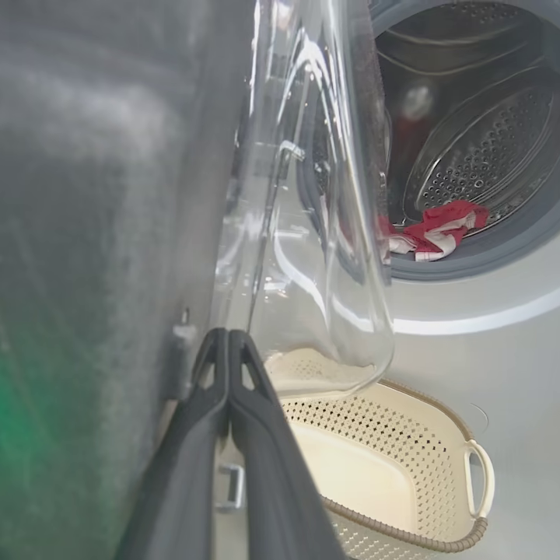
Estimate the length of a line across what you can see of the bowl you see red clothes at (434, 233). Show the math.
Physical span ≈ 6.4 cm
Edges: (429, 209), (439, 258)
Span in pixels = √((439 − 429)² + (258 − 209)²) = 50 px
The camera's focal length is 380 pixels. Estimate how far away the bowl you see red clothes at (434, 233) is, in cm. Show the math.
Depth = focal length × physical span / span in pixels = 380 × 6.4 / 50 = 48.6 cm
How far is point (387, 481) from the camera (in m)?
0.52
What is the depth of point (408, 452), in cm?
51.3
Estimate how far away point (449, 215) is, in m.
0.45
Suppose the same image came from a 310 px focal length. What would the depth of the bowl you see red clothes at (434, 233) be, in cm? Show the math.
Depth = focal length × physical span / span in pixels = 310 × 6.4 / 50 = 39.7 cm
